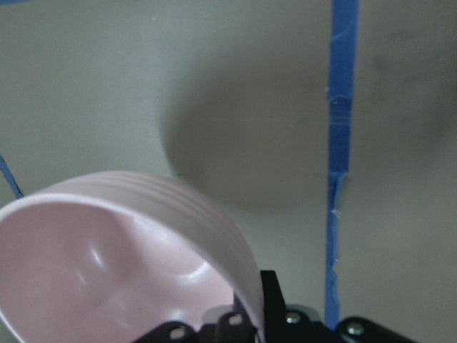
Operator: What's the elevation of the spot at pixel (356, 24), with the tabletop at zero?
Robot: 0.0 inches
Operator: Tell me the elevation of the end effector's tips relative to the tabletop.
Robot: 2.0 inches
